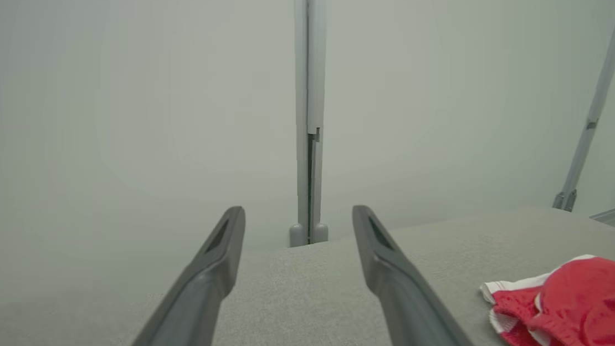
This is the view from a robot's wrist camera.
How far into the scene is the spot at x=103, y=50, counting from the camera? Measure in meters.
0.511 meters
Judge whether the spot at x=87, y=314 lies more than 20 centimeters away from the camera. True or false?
true
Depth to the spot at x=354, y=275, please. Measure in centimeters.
34.1 centimeters
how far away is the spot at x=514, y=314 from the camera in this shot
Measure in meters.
0.239 meters
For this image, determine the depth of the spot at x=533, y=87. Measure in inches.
32.3 inches
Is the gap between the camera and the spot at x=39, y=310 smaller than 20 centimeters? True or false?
false
